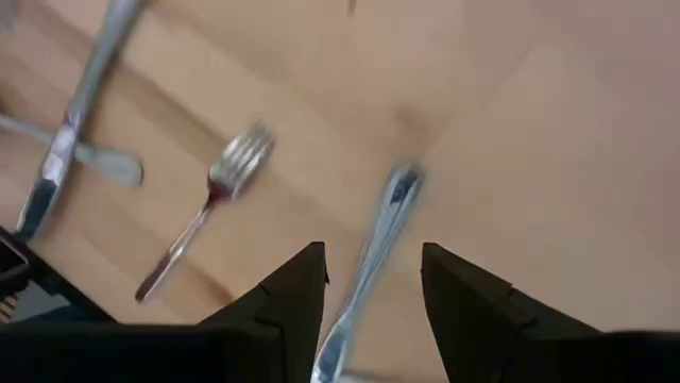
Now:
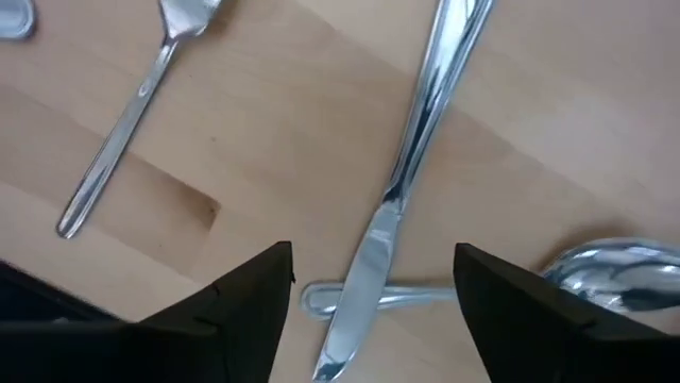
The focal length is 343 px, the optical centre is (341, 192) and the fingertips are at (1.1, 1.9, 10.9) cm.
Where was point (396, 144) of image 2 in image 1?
[353, 275]
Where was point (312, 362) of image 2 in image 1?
out of view
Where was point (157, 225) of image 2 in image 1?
[196, 304]
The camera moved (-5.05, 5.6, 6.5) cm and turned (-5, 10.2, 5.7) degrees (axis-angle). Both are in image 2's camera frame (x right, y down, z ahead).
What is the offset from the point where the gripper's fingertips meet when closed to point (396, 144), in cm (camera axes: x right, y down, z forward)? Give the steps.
In image 1: (353, 275)
Lens distortion: small
Without the rotation = (353, 275) rotated by (5, -10.2, -5.7) degrees = (299, 246)
Shift in y = 246 - 144 = 102 px
Pixels from centre = 246 - 192 = 54 px
Depth = (focal length * move down - pixels from centre * move ahead) / shift = (343 * 5.6 - 54 * 6.5) / 102 = (1920.8 - 351) / 102 = 1569.8 / 102 = 15.4 cm
Right of the camera = (x - centre x) * depth / focal length = (396 - 341) * 15.4 / 343 = 2.5 cm
Down from the camera = (y - centre y) * depth / focal length = (144 - 192) * 15.4 / 343 = -2.2 cm
Offset = (right, down, depth) - fingertips = (2.5, -2.2, 15.4) - (1.1, 1.9, 10.9) = (1.4, -4.1, 4.5) cm
Would closing now pinch that exact spot? no
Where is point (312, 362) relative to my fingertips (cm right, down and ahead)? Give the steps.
In image 1: out of view, so can't triangulate
Estimated depth ~ 18.5 cm
Right of the camera = (x - centre x) * depth / focal length = (312 - 341) * 18.5 / 343 = -1.6 cm
Down from the camera = (y - centre y) * depth / focal length = (362 - 192) * 18.5 / 343 = 9.2 cm
Offset = (right, down, depth) - fingertips = (-1.6, 9.2, 18.5) - (1.1, 1.9, 10.9) = (-2.7, 7.3, 7.6) cm
Would closing now pinch that exact spot? no
